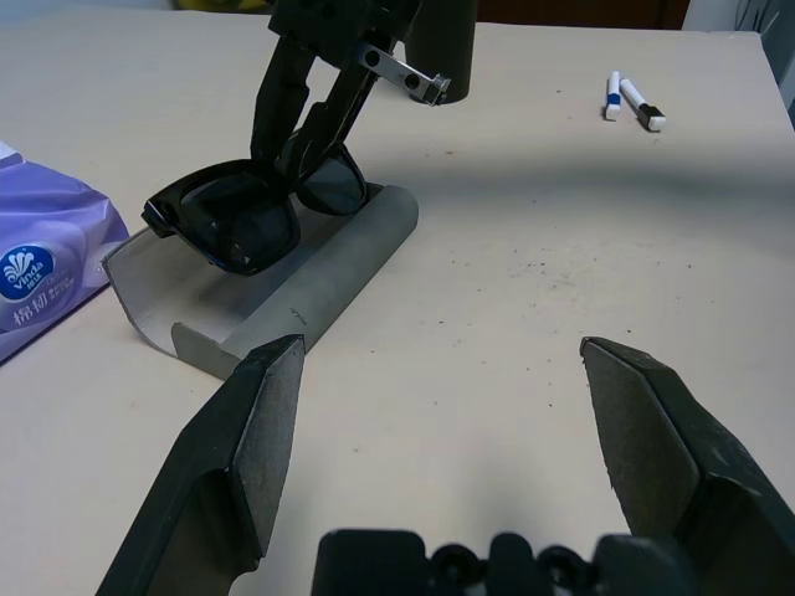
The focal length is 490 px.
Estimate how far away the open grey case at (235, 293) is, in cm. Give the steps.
Physical size ≈ 13.2 cm
Edge pixels: (127, 315), (383, 264)
Apparent size = √((383 - 127)² + (315 - 264)²) = 261 px
Distance = focal length · physical size / apparent size = 490 · 13.2 / 261 = 24.8 cm
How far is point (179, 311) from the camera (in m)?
0.245
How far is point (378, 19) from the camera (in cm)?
19.5
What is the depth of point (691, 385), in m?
0.203
